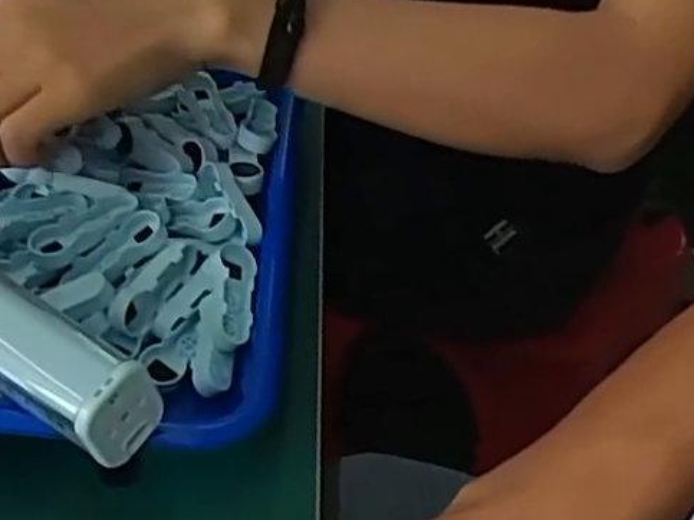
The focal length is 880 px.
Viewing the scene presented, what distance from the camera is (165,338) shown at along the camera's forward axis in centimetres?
36.3

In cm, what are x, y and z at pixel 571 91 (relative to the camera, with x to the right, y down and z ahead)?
(9.9, -7.4, 39.3)

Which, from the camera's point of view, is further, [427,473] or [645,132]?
[427,473]

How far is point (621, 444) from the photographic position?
0.994ft

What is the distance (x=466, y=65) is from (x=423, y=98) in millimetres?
23

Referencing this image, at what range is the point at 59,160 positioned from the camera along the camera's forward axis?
394 mm

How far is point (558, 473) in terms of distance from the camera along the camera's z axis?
29.9 centimetres

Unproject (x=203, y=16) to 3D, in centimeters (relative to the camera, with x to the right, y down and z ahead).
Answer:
(-6.0, -10.1, 36.9)

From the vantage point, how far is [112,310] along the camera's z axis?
0.359 meters

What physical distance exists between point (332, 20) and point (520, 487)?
0.206 meters

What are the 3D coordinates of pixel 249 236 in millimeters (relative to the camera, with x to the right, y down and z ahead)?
(-43, -10, 391)

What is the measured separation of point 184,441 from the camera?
315 millimetres

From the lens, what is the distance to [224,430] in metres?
0.321

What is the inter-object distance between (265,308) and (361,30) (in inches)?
4.95

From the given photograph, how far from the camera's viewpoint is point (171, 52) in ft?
1.214

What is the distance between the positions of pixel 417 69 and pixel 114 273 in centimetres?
15.6

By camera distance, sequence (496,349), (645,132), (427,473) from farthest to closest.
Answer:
(496,349)
(427,473)
(645,132)

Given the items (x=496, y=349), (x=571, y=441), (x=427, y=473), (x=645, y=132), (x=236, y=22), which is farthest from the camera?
(x=496, y=349)

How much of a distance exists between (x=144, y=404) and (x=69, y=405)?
2.6cm

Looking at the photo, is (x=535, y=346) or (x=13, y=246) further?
(x=535, y=346)

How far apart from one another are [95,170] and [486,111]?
0.180 m

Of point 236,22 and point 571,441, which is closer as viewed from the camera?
point 571,441

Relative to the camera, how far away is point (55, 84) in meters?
0.353
